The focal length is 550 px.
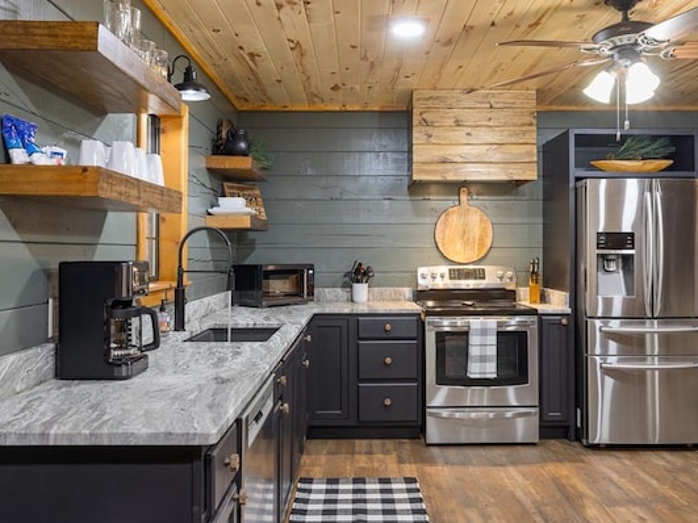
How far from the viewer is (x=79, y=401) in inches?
56.7

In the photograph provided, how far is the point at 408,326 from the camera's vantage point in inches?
145

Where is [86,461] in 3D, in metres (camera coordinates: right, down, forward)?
(-0.56, 0.43, 1.20)

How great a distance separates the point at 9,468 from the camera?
1.20 metres

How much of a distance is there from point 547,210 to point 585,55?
4.10 ft

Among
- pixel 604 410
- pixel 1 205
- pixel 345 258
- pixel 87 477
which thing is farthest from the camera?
pixel 345 258

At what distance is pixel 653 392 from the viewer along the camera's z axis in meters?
3.41

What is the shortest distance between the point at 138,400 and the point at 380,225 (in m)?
3.03

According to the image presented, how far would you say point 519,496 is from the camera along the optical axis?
279cm

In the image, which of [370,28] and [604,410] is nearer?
[370,28]

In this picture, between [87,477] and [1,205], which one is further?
[1,205]

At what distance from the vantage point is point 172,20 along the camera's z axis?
2.71 metres

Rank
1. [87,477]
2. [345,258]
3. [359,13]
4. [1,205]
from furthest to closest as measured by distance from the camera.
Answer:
[345,258]
[359,13]
[1,205]
[87,477]

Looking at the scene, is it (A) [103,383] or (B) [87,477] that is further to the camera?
(A) [103,383]

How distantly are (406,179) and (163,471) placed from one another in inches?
133

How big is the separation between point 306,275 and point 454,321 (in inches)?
43.0

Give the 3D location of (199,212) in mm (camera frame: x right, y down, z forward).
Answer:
(-891, -294, 3322)

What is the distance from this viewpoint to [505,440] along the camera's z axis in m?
3.54

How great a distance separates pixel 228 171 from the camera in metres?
3.65

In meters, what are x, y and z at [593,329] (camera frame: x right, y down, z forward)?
(1.57, 0.43, 3.45)

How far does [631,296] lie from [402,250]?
1.66 m

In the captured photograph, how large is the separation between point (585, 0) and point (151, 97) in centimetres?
191

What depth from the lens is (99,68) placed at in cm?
161
